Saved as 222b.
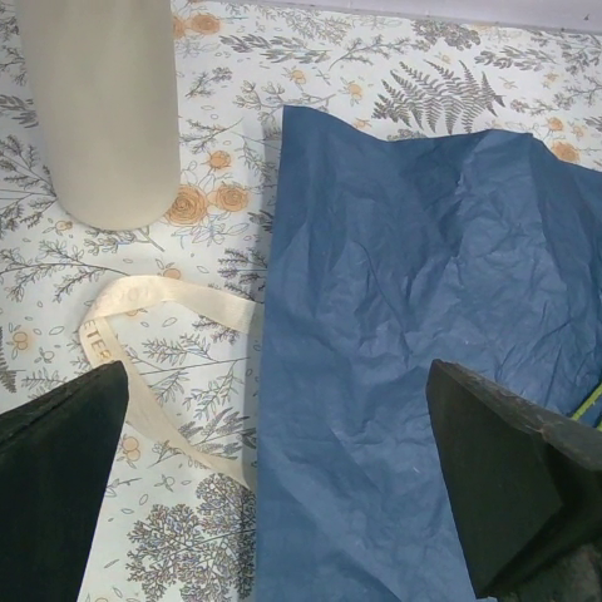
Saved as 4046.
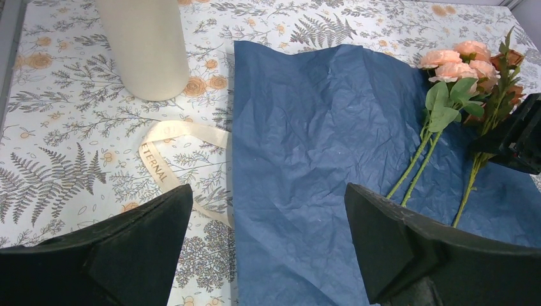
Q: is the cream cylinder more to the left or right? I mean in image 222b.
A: left
